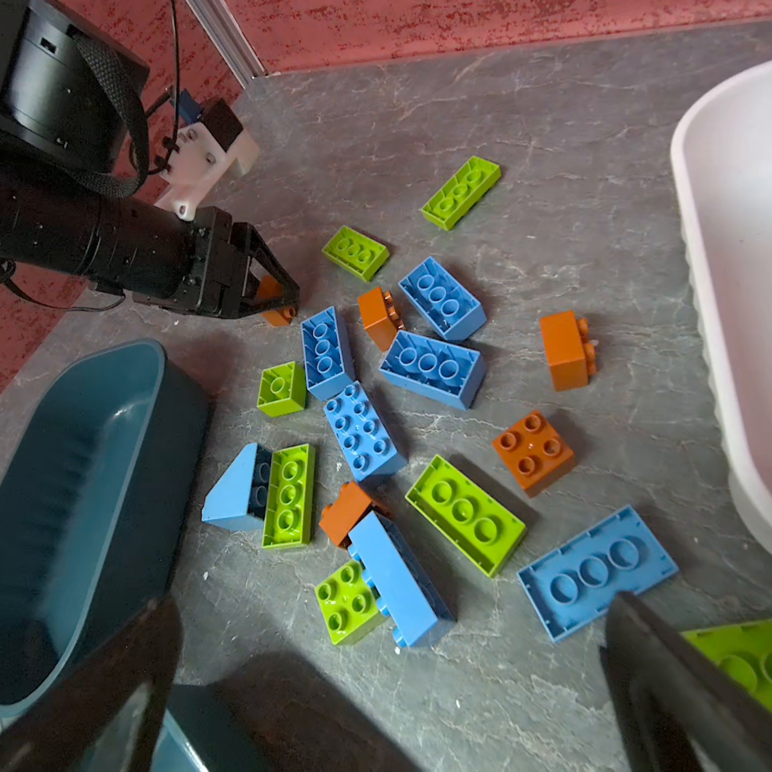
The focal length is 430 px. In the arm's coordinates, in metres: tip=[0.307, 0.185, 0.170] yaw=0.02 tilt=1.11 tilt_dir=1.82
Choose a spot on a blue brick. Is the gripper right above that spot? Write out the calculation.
Blue brick: pixel (597, 571)
Spot straight below the gripper: (515, 657)
Offset right in the image ≈ 0.047 m
Offset up in the image ≈ 0.030 m
Image right, in the arm's axes = (cos(yaw), sin(yaw)) = (cos(0.02), sin(0.02)) = (1.000, 0.020)
Image up, in the arm's axes = (-sin(yaw), cos(yaw)) = (-0.020, 1.000)
Move = offset right × image right + offset up × image up = 0.047 × (1.000, 0.020) + 0.030 × (-0.020, 1.000) = (0.046, 0.031) m
New position = tip + move = (0.307, 0.185) + (0.046, 0.031) = (0.353, 0.216) m
Length of the move = √(0.046² + 0.031²) = 0.055 m
Lined up (within 0.02 m)? 0.055 ≥ 0.02, so no
